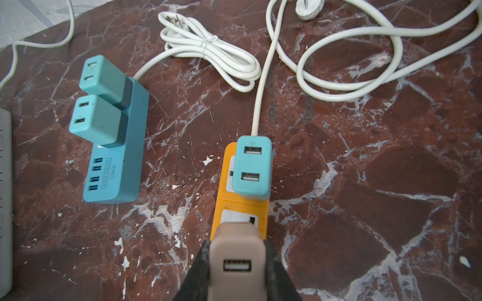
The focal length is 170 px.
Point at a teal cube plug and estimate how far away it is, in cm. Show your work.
Pixel: (96, 120)
Opposite edges: (90, 141), (103, 99)
Size in the image = √((103 - 90)² + (141 - 99)²) = 44 px
Actual size ≈ 4.5 cm
Distance from the camera = focal length · actual size / size in the image = 170 · 4.5 / 44 = 17.4 cm
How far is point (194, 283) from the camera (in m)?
0.065
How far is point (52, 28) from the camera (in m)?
0.394
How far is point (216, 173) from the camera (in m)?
0.205
